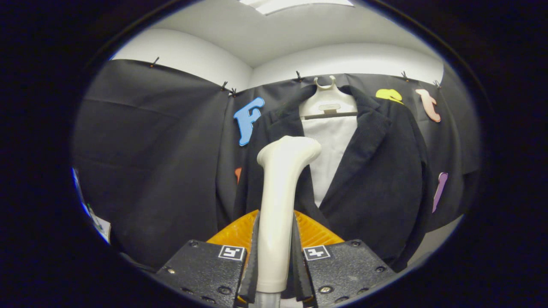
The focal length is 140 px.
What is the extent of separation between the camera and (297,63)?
4.745 feet

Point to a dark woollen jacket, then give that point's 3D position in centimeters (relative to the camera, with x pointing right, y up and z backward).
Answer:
(376, 171), at (16.1, -3.0, -18.2)

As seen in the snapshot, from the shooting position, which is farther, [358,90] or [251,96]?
[251,96]

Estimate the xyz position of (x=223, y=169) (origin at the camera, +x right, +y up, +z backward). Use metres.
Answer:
(-0.345, -0.104, -0.812)

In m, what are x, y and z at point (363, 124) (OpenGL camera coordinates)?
(0.148, 0.060, -0.199)

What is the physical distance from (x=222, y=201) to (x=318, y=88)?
32.07 inches

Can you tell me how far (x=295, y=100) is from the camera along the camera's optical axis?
29.2 cm

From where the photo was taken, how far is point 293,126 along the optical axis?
263mm

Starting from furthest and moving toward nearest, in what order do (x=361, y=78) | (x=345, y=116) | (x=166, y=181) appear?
1. (x=361, y=78)
2. (x=166, y=181)
3. (x=345, y=116)

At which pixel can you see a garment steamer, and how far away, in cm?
(280, 192), 12.1 cm

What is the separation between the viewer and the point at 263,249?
0.084 m

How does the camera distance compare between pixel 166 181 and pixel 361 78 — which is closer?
pixel 166 181

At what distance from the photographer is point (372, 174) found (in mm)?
184

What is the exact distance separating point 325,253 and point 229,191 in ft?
2.638

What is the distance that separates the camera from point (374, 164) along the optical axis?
0.186 m

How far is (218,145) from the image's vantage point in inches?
34.08

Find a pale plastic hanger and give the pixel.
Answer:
[327,103]

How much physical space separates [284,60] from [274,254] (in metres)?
2.324

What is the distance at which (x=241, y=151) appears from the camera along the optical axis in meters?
0.845

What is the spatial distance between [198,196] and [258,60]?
236.3 centimetres
